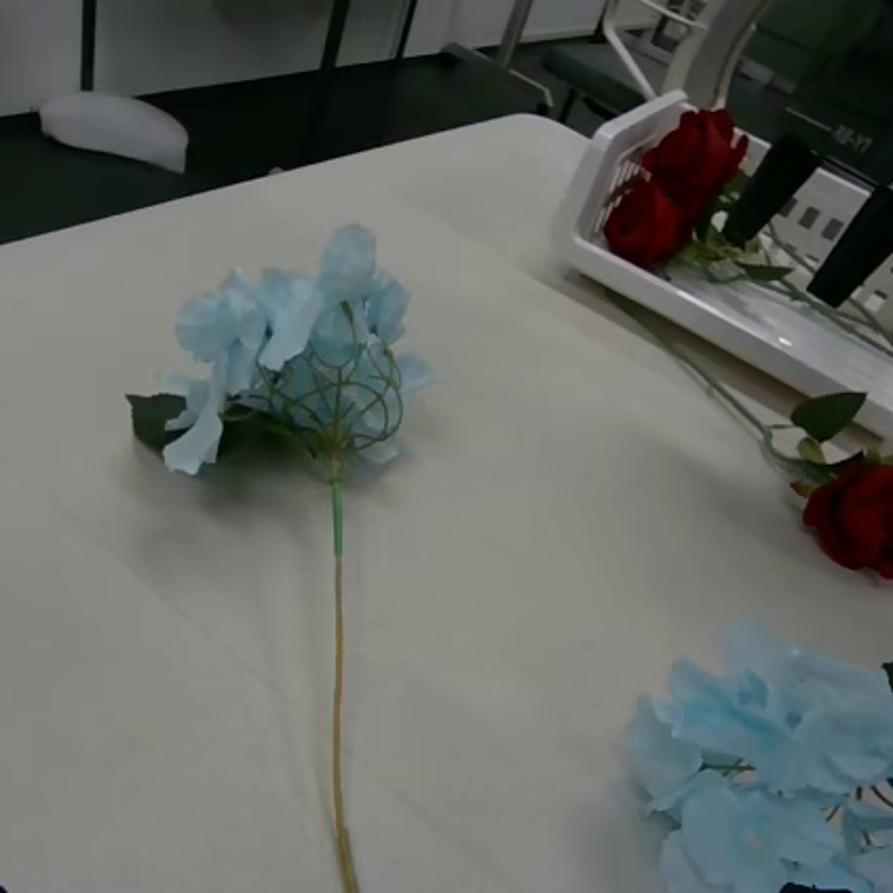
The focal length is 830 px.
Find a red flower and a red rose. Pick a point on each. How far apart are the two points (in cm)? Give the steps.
Red flower: at (701, 153), depth ≈ 72.6 cm
Red rose: at (866, 514), depth ≈ 51.4 cm
Gap in the image plane ≈ 31.7 cm
Depth gap = 72.6 − 51.4 = 21.2 cm
Distance = √(gap in the image plane² + depth gap²) = √(31.7² + 21.2²) = 38.1 cm
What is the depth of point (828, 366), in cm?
73.0
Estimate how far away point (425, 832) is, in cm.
32.6
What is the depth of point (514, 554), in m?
0.455
